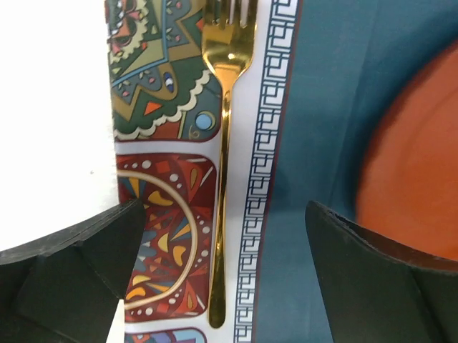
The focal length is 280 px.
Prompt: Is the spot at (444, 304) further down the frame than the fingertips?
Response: yes

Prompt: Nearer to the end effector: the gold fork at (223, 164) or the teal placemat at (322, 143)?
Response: gold fork

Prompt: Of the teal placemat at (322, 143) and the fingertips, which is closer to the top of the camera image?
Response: the teal placemat at (322, 143)

